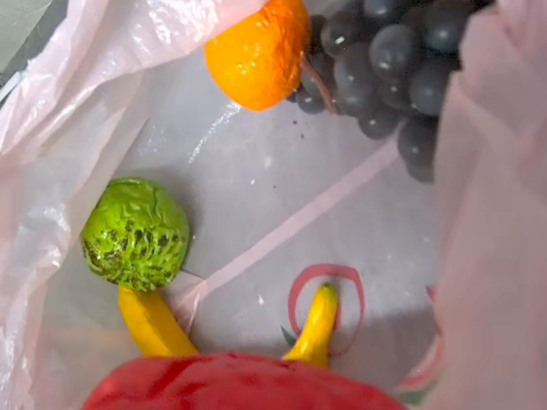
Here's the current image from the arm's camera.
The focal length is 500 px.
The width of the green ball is 65 millimetres.
